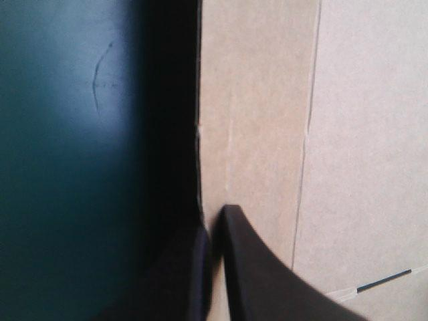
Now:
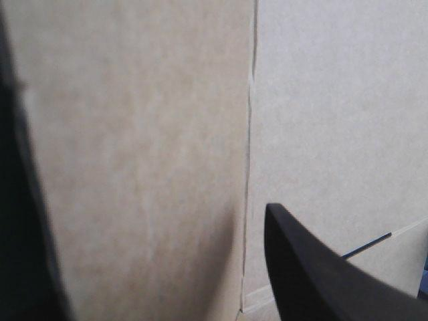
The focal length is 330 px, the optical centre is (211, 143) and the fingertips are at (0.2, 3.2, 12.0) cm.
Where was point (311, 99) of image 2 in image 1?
[348, 150]
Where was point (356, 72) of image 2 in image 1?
[382, 132]
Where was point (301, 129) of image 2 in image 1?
[340, 171]
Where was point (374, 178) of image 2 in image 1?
[397, 219]
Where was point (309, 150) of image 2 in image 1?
[345, 189]
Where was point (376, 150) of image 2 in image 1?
[398, 194]
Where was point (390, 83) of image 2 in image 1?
[409, 142]
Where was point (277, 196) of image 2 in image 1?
[320, 223]
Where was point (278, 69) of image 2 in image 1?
[325, 127]
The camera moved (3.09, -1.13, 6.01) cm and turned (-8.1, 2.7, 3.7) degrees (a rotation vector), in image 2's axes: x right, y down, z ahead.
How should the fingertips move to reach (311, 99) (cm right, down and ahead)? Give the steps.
In image 1: (348, 150)
Lens distortion: small
With the camera's turn undone = (348, 150) rotated by (8.1, -2.7, -3.7) degrees = (330, 95)
Shift in x = 330 - 311 = 19 px
Pixels from centre = 330 - 211 = 119 px
Depth = (focal length * move right - pixels from centre * move ahead) / shift = (330 * 3.09 - 119 * 6.01) / 19 = (1019.7 - 715.19) / 19 = 304.51 / 19 = 16.0 cm
Right of the camera = (x - centre x) * depth / focal length = (311 - 211) * 16.0 / 330 = 4.8 cm
Down from the camera = (y - centre y) * depth / focal length = (99 - 143) * 16.0 / 330 = -2.1 cm
Offset = (right, down, depth) - fingertips = (4.8, -2.1, 16.0) - (0.2, 3.2, 12.0) = (4.6, -5.3, 4.0) cm
Between the fingers? no
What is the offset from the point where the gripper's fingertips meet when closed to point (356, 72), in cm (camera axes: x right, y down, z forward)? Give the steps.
In image 1: (382, 132)
Lens distortion: small
With the camera's turn undone = (382, 132) rotated by (8.1, -2.7, -3.7) degrees = (363, 75)
Shift in x = 363 - 356 = 7 px, too small to triangulate
Estimated depth: about 17.7 cm
Right of the camera = (x - centre x) * depth / focal length = (356 - 211) * 17.7 / 330 = 7.8 cm
Down from the camera = (y - centre y) * depth / focal length = (72 - 143) * 17.7 / 330 = -3.8 cm
Offset = (right, down, depth) - fingertips = (7.8, -3.8, 17.7) - (0.2, 3.2, 12.0) = (7.6, -7.0, 5.7) cm
Between the fingers? no
